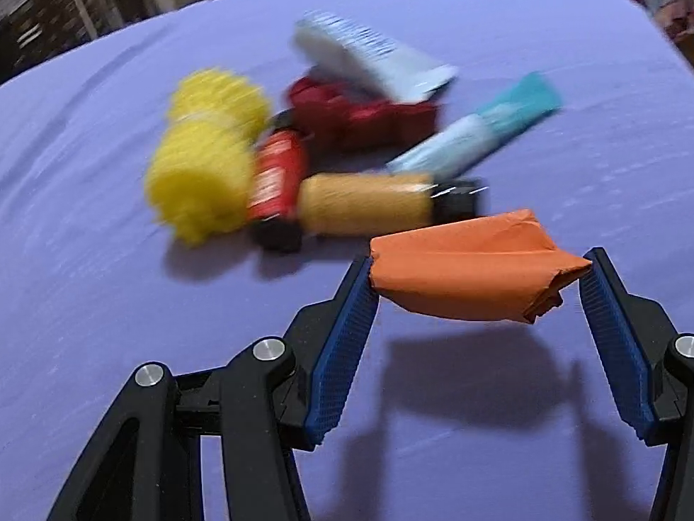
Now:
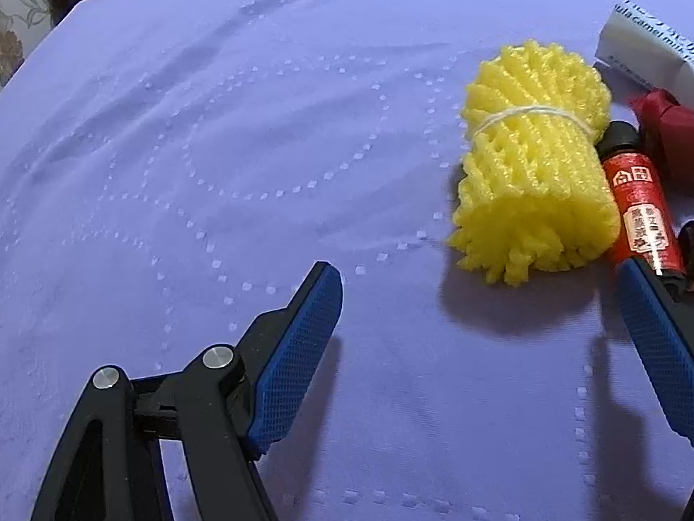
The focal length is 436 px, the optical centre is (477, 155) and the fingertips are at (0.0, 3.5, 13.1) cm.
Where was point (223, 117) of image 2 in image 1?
[66, 168]
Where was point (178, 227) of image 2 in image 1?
[41, 248]
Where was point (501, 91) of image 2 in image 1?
[174, 113]
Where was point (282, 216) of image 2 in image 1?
[93, 227]
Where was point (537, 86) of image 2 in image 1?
[188, 104]
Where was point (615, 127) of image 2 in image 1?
[283, 115]
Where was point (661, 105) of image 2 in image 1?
[294, 91]
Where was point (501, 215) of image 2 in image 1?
[159, 195]
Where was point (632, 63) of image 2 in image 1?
[324, 60]
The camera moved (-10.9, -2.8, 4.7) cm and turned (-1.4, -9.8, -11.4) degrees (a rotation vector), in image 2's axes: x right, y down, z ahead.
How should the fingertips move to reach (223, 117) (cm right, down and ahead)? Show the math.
Same point in image 1: (66, 168)
Lens distortion: too large to triangulate
Depth ≈ 19.2 cm
Right of the camera ≈ -12.8 cm
Down from the camera ≈ -1.9 cm
Offset = (right, down, depth) - fingertips = (-12.8, -1.9, 19.2) - (0.0, 3.5, 13.1) = (-12.8, -5.4, 6.1) cm
Would closing now pinch that exact spot? no
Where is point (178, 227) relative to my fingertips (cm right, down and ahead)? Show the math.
Same point in image 1: (41, 248)
Lens distortion: too large to triangulate
Depth ≈ 14.8 cm
Right of the camera ≈ -12.4 cm
Down from the camera ≈ 3.0 cm
Offset = (right, down, depth) - fingertips = (-12.4, 3.0, 14.8) - (0.0, 3.5, 13.1) = (-12.4, -0.5, 1.7) cm
Would closing now pinch that exact spot? no
